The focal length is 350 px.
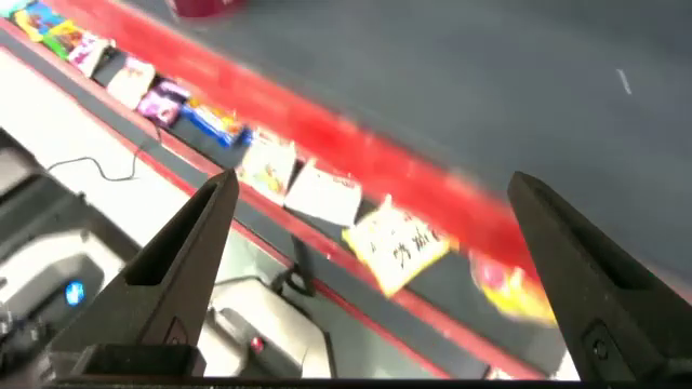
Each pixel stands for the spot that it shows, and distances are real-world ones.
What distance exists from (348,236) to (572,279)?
0.544 metres

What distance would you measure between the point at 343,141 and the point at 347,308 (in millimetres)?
901

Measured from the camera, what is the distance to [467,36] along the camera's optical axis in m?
0.241

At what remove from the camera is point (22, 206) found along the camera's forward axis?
14.53 inches

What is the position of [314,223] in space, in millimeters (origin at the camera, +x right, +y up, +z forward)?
(-55, -54, 660)

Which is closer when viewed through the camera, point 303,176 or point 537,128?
point 537,128

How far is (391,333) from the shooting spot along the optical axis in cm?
96.8

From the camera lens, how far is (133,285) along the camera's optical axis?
0.078 meters

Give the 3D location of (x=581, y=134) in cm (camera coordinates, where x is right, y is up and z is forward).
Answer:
(13.3, 3.3, 19.8)

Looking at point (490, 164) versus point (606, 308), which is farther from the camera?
point (490, 164)

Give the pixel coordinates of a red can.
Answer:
(205, 8)

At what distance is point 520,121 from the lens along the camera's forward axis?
0.206 meters

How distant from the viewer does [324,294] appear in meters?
1.064

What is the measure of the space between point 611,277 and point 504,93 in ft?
0.520

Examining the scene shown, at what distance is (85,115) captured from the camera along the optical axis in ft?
5.120

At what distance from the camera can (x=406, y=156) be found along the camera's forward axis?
0.204 m

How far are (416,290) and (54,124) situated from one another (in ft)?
5.902
